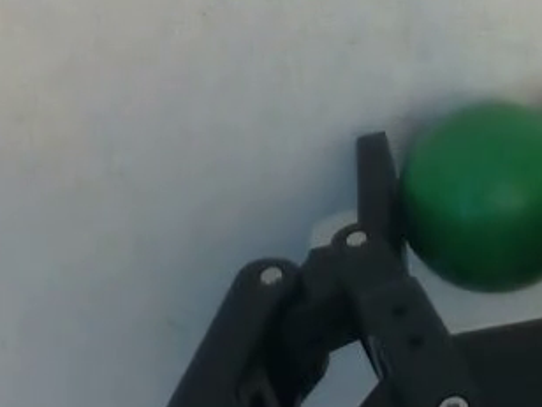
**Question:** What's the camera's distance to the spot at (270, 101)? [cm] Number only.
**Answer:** 26

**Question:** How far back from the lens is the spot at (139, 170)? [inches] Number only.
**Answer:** 11

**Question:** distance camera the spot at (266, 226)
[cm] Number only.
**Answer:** 28

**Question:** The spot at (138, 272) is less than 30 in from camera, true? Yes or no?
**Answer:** yes

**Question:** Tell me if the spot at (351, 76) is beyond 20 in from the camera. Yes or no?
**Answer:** no

